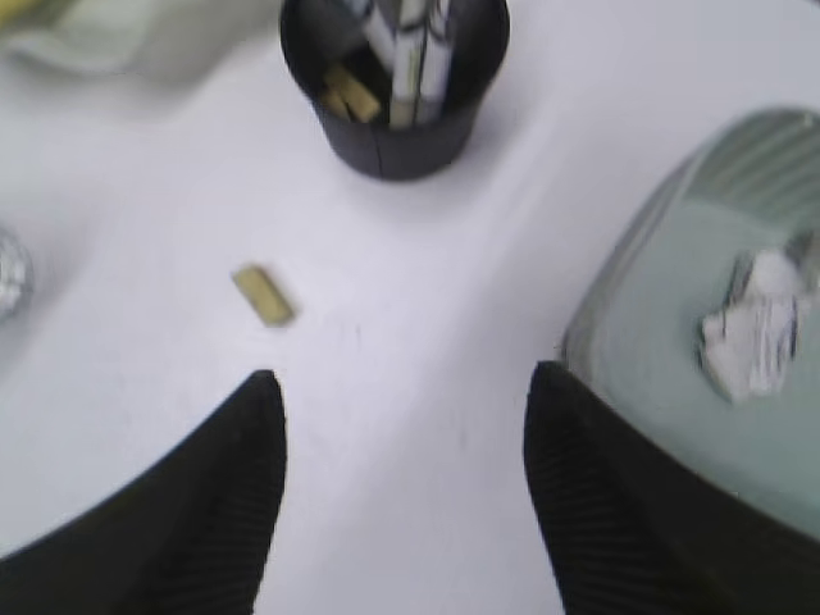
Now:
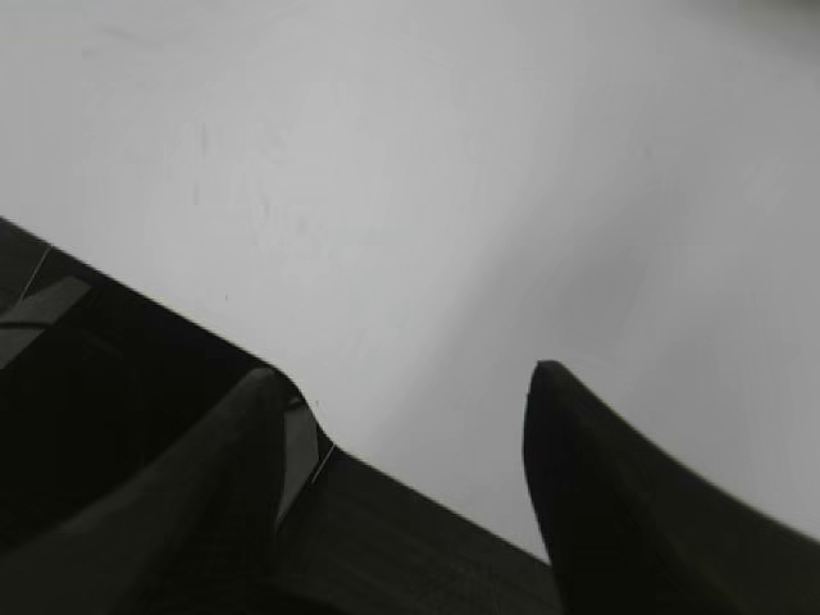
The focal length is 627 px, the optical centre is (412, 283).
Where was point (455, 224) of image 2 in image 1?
out of view
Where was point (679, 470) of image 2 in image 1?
on the gripper
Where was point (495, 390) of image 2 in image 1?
out of view
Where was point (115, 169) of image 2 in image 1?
out of view
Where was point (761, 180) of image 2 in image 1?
out of view
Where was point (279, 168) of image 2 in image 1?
out of view
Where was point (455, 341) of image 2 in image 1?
out of view
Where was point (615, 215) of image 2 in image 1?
out of view
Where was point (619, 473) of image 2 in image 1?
on the gripper
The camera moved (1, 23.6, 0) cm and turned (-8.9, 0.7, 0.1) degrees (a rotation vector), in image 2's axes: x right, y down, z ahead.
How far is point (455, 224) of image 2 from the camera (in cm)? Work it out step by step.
Same point in image 1: out of view, so can't triangulate
Estimated depth ~ 34.4 cm
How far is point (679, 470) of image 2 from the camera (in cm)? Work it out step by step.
Same point in image 1: it moves with the camera, so can't triangulate
Estimated depth ~ 8.3 cm
